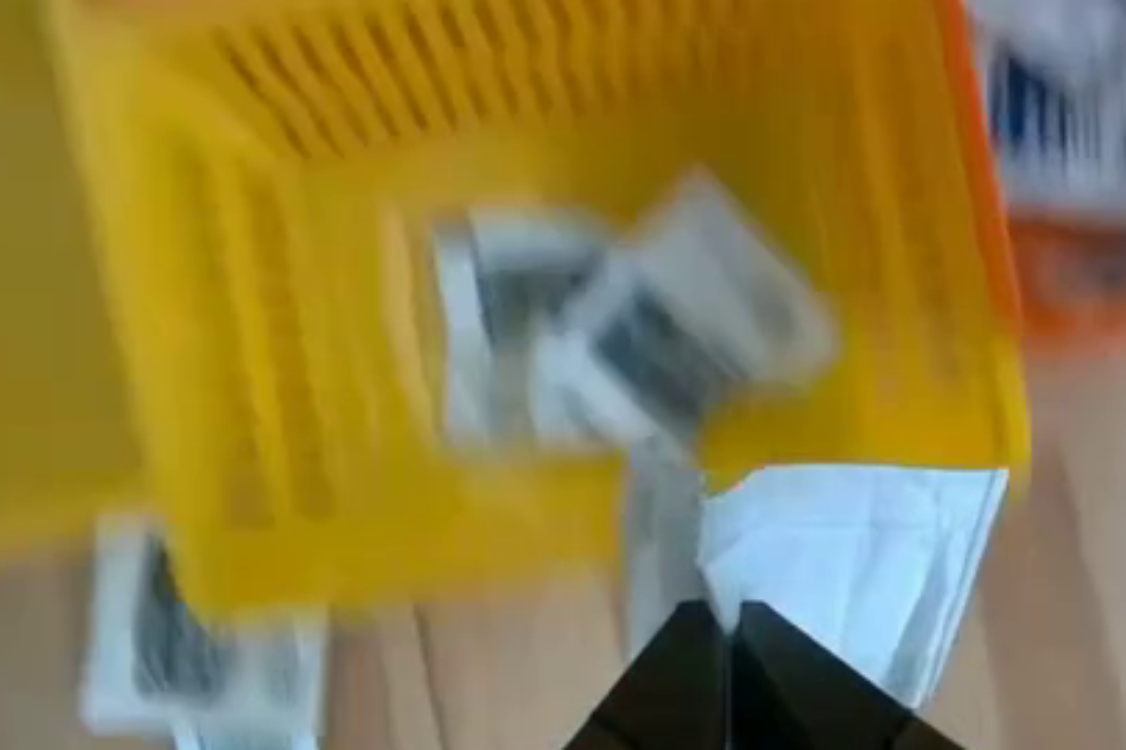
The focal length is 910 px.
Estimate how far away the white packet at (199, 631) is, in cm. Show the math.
Physical size ≈ 5.6 cm
Opposite edges: (91, 624), (324, 640)
Size in pixels = sqrt((324 - 91)^2 + (640 - 624)^2) = 234 px
Depth = focal length * physical size / size in pixels = 910 * 5.6 / 234 = 21.8 cm
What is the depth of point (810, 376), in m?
0.211
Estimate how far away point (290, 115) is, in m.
0.193
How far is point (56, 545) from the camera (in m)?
0.213
